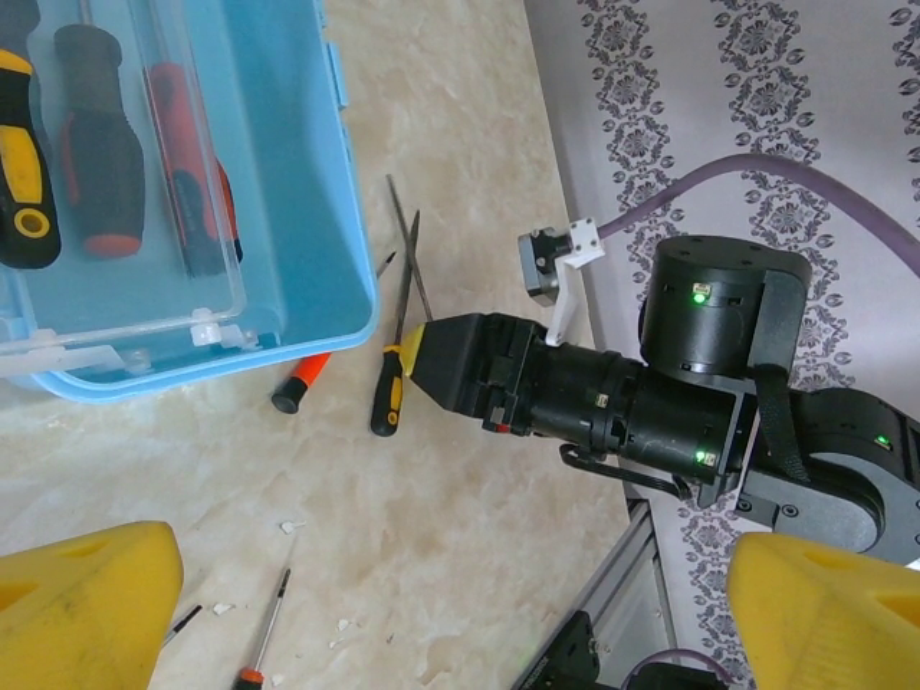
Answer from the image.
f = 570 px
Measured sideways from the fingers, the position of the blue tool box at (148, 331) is 9.5cm left.
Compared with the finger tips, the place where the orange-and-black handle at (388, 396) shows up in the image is higher.
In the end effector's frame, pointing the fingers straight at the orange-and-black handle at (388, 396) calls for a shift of 4.3cm left and 11.6cm down.
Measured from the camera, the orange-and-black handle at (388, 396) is 36.7cm away.
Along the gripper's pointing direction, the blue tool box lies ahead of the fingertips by 8.9cm.
